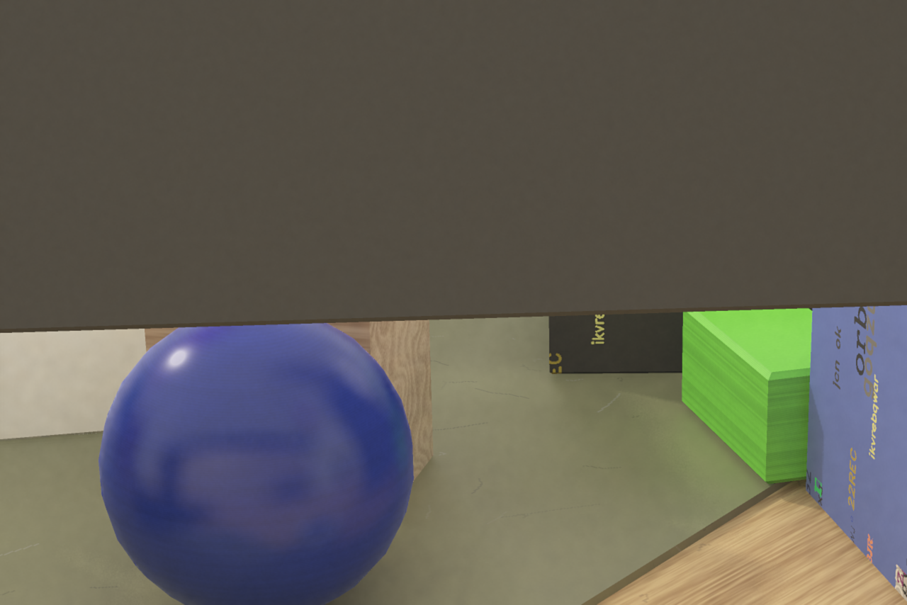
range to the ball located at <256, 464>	14.9 in.
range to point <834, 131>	11.1 in.
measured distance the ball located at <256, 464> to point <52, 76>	4.8 in.
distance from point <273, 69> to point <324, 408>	4.7 in.
